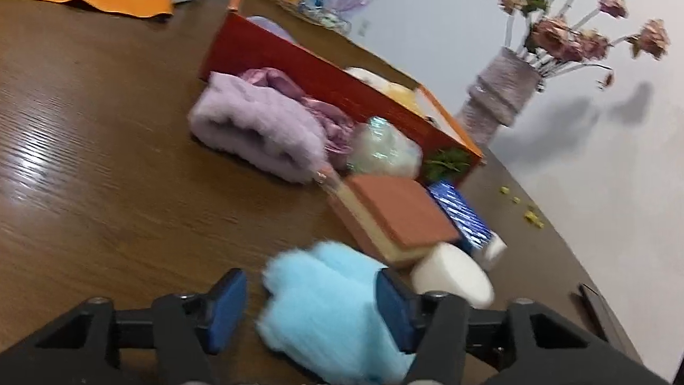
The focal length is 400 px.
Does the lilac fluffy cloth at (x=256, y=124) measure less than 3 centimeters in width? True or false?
false
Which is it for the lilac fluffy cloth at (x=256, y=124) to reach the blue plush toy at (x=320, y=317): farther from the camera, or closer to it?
closer
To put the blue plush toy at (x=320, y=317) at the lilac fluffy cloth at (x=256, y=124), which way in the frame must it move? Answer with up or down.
up
